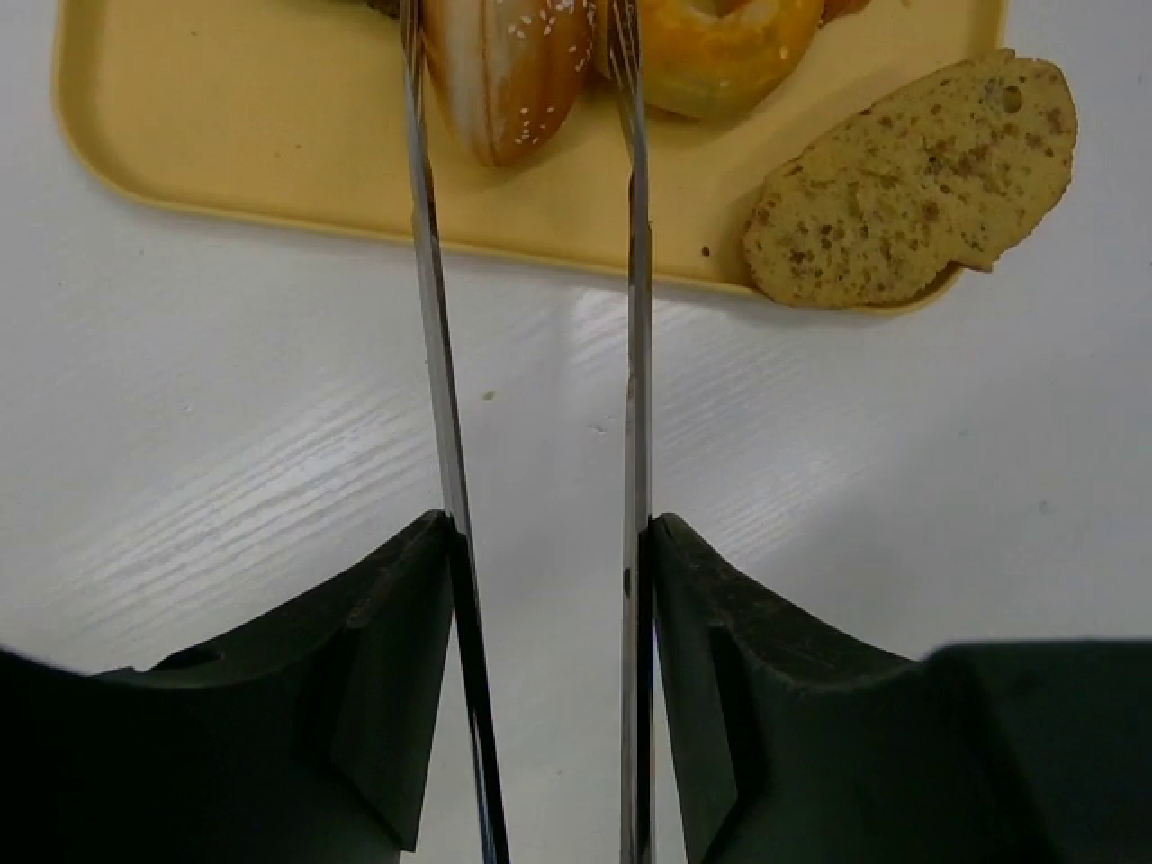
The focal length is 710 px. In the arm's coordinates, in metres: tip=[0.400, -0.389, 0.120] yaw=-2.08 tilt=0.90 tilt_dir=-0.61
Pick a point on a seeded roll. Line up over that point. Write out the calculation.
Seeded roll: pixel (512, 65)
Where the gripper would land: (530, 490)
Gap right in the image ≈ -0.008 m
Gap up in the image ≈ 0.118 m
Image right, in the arm's axes = (cos(yaw), sin(yaw)) = (cos(-2.08), sin(-2.08)) = (-0.487, -0.873)
Image up, in the arm's axes = (-sin(yaw), cos(yaw)) = (0.873, -0.487)
Move = gap right * image right + gap up * image up = -0.008 * (-0.487, -0.873) + 0.118 * (0.873, -0.487) = (0.107, -0.050) m
New position = tip + move = (0.400, -0.389) + (0.107, -0.050) = (0.507, -0.439) m
Distance to move = sqrt(0.107^2 + (-0.050)^2) = 0.118 m
Lined up already (within 0.02 m)? 0.118 >= 0.02, so no
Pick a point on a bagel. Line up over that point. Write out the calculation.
Bagel: pixel (720, 44)
Where the gripper would land: (530, 490)
Gap right in the image ≈ 0.054 m
Gap up in the image ≈ 0.135 m
Image right, in the arm's axes = (cos(yaw), sin(yaw)) = (cos(-2.08), sin(-2.08)) = (-0.487, -0.873)
Image up, in the arm's axes = (-sin(yaw), cos(yaw)) = (0.873, -0.487)
Move = gap right * image right + gap up * image up = 0.054 * (-0.487, -0.873) + 0.135 * (0.873, -0.487) = (0.092, -0.113) m
New position = tip + move = (0.400, -0.389) + (0.092, -0.113) = (0.492, -0.502) m
Distance to move = sqrt(0.092^2 + (-0.113)^2) = 0.146 m
Lined up already (within 0.02 m)? 0.146 >= 0.02, so no
